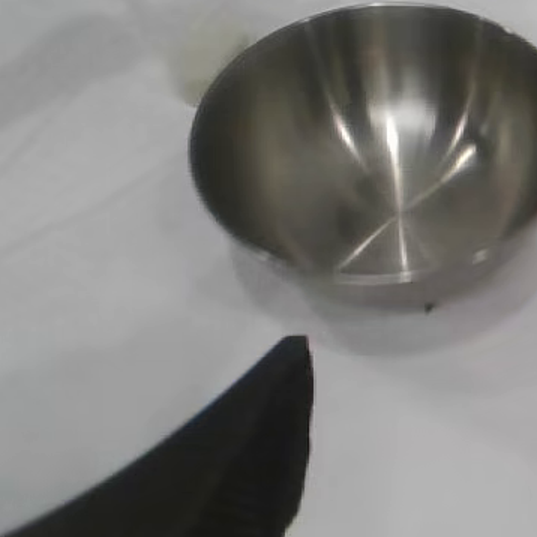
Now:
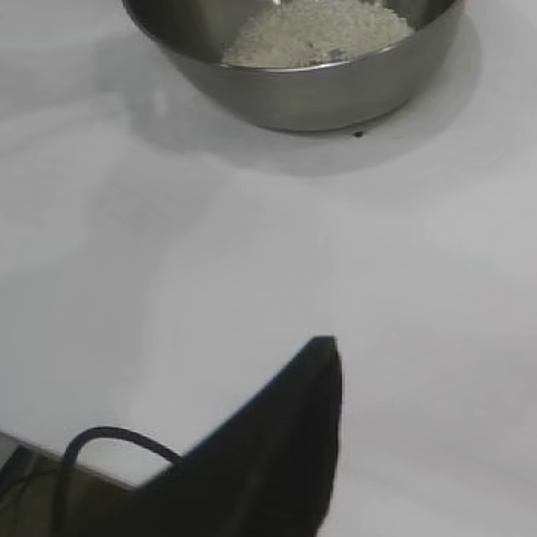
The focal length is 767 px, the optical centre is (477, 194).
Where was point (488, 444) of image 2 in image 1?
out of view
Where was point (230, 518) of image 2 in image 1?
on the gripper
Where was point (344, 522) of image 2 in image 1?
out of view
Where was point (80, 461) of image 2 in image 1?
out of view
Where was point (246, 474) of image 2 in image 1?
on the gripper
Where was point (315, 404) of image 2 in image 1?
on the gripper
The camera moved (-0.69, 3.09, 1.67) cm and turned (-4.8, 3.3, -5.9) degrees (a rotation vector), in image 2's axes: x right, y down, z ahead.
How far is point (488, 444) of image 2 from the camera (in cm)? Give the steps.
In image 1: out of view, so can't triangulate
Depth by eye ≈ 34.8 cm
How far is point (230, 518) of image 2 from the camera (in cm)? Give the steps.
In image 1: it moves with the camera, so can't triangulate
Depth by eye ≈ 7.2 cm
